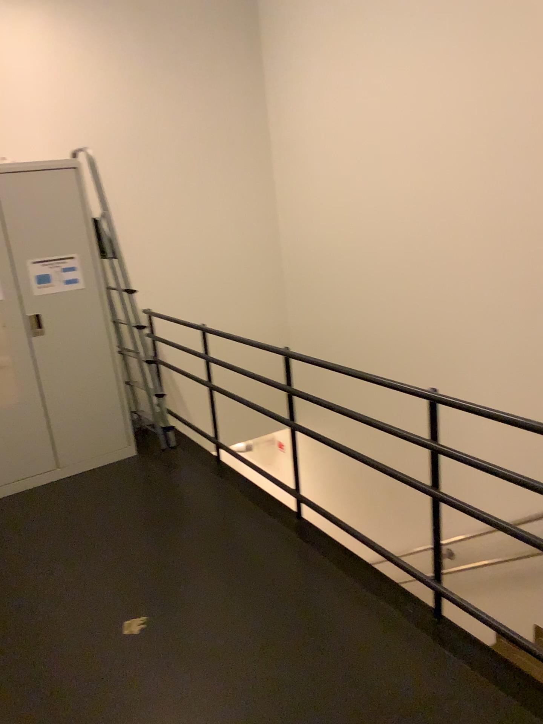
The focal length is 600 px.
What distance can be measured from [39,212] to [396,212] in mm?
2134

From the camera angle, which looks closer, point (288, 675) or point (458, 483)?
point (288, 675)

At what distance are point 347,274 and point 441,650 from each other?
2689 mm

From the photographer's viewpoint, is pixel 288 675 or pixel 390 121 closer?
pixel 288 675

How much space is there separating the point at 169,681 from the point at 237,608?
1.38 ft

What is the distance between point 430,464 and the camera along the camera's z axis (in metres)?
2.05

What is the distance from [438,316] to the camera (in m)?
3.57

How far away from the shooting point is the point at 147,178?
4.32 meters

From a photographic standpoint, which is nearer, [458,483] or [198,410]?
[458,483]

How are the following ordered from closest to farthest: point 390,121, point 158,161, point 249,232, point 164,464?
point 390,121, point 164,464, point 158,161, point 249,232

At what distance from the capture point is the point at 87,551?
290 centimetres

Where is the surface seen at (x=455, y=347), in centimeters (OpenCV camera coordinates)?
(108, -4, 351)

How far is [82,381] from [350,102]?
2.48m

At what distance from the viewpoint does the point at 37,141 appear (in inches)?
154

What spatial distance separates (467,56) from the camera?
3.04 metres

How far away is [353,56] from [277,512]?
2804 millimetres

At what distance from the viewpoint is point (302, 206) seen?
14.9 feet

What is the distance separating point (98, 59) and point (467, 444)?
343cm

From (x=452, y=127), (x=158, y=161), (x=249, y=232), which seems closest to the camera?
(x=452, y=127)

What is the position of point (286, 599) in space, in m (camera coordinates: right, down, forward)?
(0.06, 0.99, 2.42)

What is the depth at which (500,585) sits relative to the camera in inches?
143

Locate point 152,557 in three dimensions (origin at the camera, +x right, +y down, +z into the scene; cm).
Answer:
(-55, 95, 280)

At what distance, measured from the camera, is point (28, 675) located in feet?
7.04
